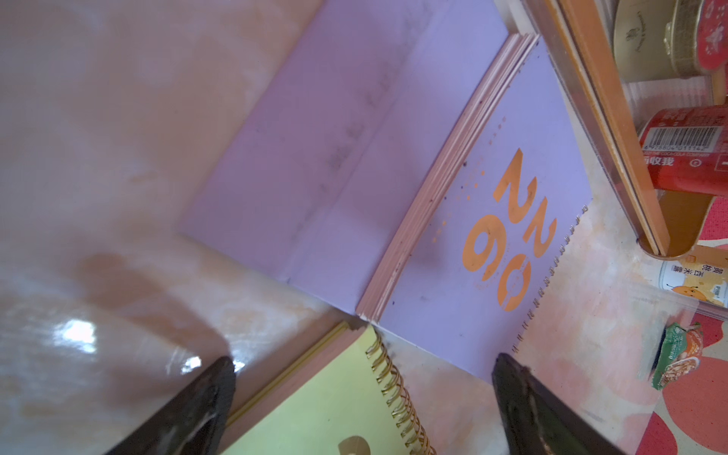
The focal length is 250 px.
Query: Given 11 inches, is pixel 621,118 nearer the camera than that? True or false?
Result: True
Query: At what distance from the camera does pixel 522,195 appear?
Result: It's 5.7 inches away.
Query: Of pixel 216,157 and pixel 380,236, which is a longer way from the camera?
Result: Pixel 380,236, by depth.
